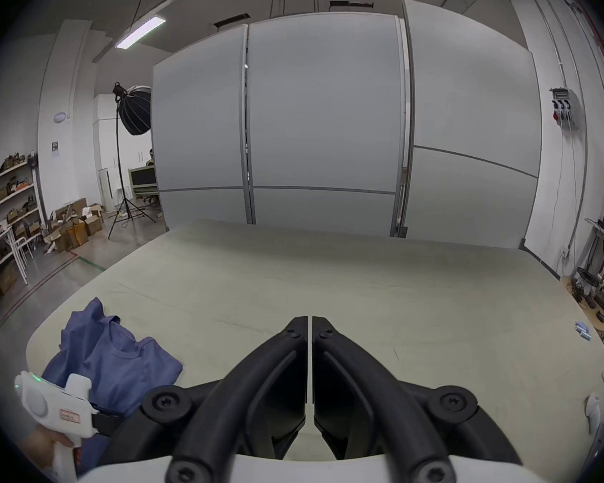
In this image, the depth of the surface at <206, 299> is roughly 52 cm.
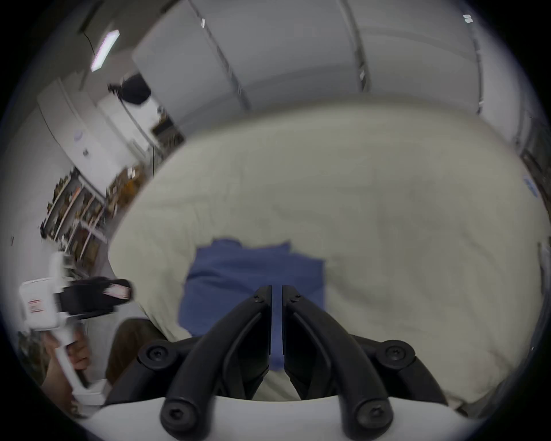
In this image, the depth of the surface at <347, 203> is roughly 27 cm.
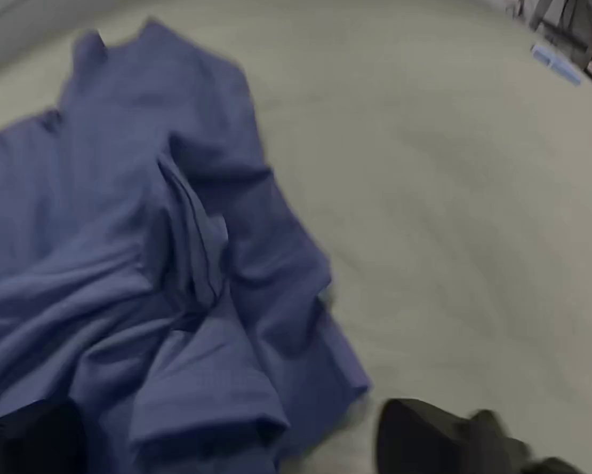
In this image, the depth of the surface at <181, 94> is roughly 24 cm.
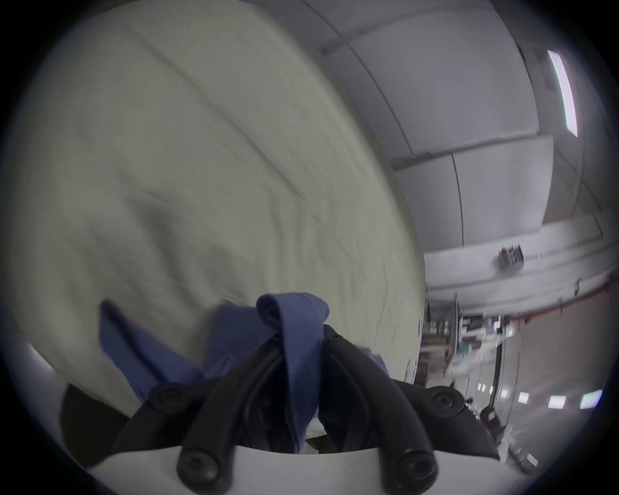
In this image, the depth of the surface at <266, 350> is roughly 8 cm.
